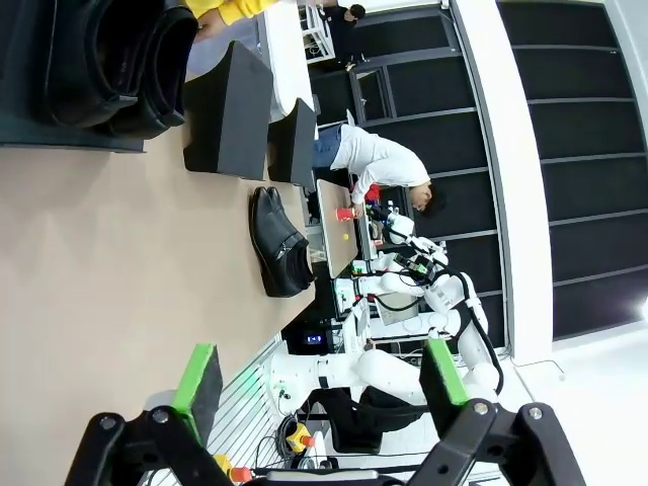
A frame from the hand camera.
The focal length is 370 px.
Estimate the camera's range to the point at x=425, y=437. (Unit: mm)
3050 millimeters, roughly.
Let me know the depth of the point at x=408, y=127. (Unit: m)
It's about 4.755 meters away.
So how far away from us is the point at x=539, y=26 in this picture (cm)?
365.0 centimeters from the camera.
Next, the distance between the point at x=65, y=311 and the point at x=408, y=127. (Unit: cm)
Straight line: 497.1 centimeters.
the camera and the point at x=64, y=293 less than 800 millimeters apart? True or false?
True
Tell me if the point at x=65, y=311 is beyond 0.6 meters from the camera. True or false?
False
